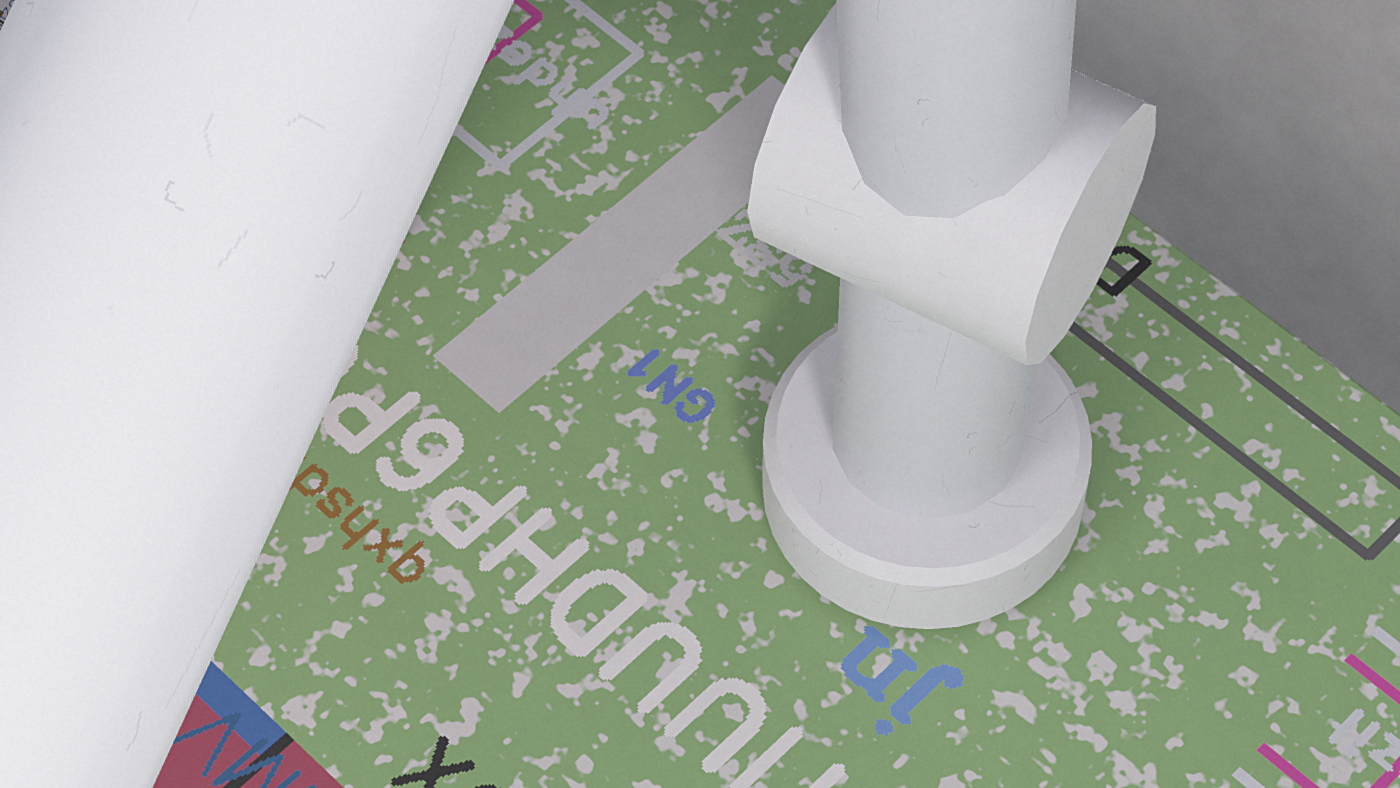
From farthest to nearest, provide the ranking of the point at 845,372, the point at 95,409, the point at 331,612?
the point at 331,612 > the point at 845,372 > the point at 95,409

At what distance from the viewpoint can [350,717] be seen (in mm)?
947

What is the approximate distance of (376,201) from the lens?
0.401 meters

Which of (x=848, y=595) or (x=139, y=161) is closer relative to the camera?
(x=139, y=161)

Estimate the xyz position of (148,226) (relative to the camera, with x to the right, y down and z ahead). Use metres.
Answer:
(-0.067, -0.020, 0.385)

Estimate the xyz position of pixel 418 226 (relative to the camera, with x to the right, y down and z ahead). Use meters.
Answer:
(-0.092, -0.055, 1.040)

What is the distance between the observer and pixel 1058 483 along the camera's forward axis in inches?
37.22

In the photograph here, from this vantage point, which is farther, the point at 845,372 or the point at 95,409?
the point at 845,372

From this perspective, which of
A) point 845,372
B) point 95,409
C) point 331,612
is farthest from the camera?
point 331,612

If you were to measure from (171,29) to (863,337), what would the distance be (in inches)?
19.74

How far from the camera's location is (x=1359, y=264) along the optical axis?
1.575m

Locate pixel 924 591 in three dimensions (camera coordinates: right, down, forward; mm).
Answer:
(66, 58, 935)

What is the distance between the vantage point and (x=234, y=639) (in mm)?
961

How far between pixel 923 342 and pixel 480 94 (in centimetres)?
26.3

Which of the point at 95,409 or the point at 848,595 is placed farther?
the point at 848,595

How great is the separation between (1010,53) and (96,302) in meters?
0.390

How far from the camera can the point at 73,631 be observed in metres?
0.385

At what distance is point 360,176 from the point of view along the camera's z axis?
39.6 centimetres

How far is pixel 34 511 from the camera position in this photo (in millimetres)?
382

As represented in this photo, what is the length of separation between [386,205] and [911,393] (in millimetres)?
490

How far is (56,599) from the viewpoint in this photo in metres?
0.383

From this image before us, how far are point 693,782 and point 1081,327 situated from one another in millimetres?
201

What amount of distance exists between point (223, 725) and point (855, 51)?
31.6cm
